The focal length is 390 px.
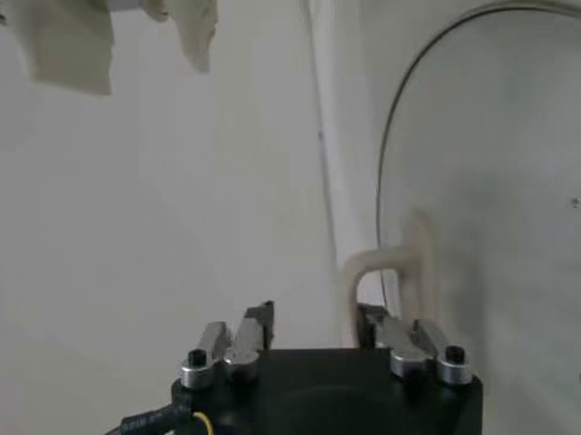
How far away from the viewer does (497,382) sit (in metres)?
0.20

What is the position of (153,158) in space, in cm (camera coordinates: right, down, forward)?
(-18.0, -7.7, 51.1)

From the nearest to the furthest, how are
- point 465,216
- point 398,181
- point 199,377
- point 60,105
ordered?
point 199,377 → point 465,216 → point 398,181 → point 60,105

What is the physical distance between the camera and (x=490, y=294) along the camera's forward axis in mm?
195

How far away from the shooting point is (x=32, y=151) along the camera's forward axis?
1.613ft

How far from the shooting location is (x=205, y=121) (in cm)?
51.2

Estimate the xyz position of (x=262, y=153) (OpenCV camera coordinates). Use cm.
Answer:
(-3.8, -8.7, 52.8)

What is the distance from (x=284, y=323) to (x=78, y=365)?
29.7cm

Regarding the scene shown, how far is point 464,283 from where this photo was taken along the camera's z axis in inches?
8.62

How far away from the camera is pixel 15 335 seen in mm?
529

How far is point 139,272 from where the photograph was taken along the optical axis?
0.53 metres

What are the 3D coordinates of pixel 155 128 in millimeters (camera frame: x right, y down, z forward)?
(-175, -116, 505)

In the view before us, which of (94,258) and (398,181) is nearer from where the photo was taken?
(398,181)

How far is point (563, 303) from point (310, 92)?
431mm

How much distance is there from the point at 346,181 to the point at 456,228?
23.0 cm

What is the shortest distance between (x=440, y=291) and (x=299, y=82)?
35.4 centimetres

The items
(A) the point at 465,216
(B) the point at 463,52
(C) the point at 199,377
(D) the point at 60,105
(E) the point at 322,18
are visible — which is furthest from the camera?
(D) the point at 60,105

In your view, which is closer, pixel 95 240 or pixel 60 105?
pixel 60 105

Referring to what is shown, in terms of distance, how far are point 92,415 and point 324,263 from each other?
0.41 m

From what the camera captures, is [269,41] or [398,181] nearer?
[398,181]

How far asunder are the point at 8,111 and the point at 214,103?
0.827 feet

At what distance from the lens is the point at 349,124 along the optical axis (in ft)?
1.30

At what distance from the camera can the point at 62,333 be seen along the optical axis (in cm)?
53.6
